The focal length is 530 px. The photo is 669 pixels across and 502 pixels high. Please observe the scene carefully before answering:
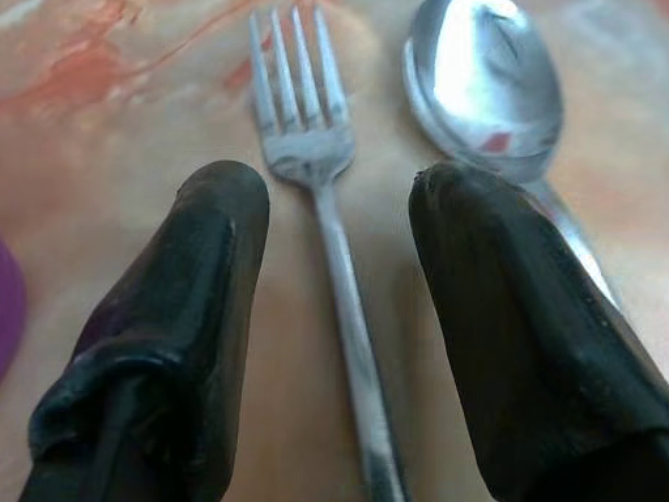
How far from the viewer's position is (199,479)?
0.064 m

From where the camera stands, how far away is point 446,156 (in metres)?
0.125

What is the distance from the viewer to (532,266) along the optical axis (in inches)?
2.52

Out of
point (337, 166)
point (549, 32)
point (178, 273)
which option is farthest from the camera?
point (549, 32)

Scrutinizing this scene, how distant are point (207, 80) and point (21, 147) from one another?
0.173ft

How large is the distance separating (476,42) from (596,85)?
0.034 m

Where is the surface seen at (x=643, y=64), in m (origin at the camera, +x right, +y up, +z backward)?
(0.085, 0.051, -0.143)

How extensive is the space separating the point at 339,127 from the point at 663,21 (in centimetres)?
10.6

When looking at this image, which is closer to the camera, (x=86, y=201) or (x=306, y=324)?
(x=306, y=324)

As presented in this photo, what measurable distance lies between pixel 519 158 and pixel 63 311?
10.8 centimetres

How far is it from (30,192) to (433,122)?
0.331 ft

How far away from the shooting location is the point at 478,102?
0.130 metres

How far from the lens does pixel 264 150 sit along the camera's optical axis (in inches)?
5.16

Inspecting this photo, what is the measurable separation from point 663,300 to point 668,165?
1.45 inches

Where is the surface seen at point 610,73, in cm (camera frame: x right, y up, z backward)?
(7.4, 4.8, -14.0)

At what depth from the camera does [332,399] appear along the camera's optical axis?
94 mm

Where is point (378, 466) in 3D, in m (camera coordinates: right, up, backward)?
(0.007, -0.036, -0.086)

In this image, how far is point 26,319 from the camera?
108mm

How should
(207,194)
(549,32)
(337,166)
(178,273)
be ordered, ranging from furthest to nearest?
(549,32) → (337,166) → (207,194) → (178,273)

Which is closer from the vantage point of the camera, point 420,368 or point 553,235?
point 553,235

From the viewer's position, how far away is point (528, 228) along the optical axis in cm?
7.2

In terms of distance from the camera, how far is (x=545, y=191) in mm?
119

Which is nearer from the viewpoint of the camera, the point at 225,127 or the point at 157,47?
the point at 225,127
